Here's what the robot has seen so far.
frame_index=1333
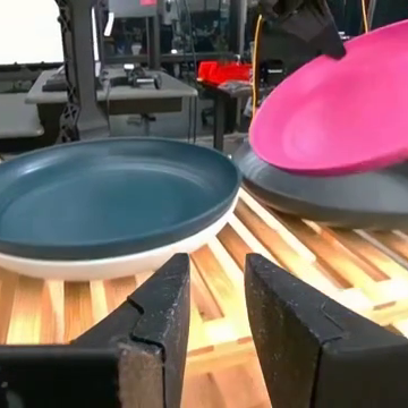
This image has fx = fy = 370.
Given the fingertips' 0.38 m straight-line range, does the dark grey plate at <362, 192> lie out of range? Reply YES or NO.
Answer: NO
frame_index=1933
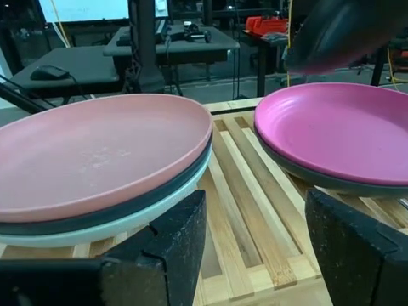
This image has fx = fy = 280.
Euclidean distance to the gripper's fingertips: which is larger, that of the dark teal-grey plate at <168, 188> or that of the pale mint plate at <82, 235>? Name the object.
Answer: the pale mint plate
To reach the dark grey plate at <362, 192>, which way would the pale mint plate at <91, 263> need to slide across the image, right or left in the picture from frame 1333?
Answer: right
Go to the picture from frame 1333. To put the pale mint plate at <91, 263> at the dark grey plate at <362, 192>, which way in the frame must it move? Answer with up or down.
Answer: up
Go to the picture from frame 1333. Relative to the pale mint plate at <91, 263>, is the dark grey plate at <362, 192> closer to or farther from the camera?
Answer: farther
